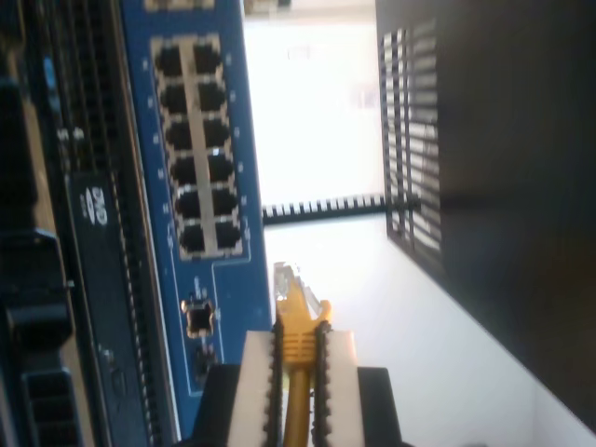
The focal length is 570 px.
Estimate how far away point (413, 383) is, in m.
4.235
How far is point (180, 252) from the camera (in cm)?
23.4
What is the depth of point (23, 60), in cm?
20.1
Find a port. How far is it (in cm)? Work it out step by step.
Pixel: (226, 232)
Opposite edges: (228, 222), (228, 248)
Apparent size = 248 - 222 = 26 px
Physical size: about 1.1 cm
Distance from the camera = focal length * physical size / apparent size = 570 * 1.1 / 26 = 24.1 cm
